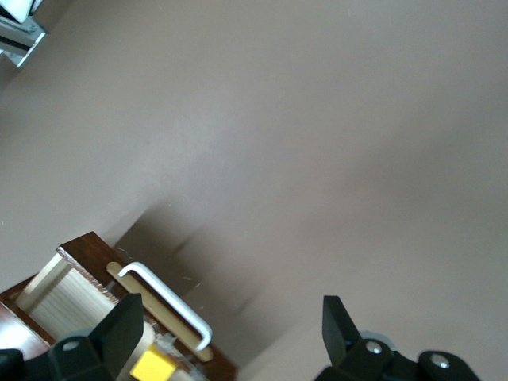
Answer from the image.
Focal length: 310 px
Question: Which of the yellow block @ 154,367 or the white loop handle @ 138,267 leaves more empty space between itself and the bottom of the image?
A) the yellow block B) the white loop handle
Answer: B

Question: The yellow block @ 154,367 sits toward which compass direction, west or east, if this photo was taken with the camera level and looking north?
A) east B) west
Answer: B

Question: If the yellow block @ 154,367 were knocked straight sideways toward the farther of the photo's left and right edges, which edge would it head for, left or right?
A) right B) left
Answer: A

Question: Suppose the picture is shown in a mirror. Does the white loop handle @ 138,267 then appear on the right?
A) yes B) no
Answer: A

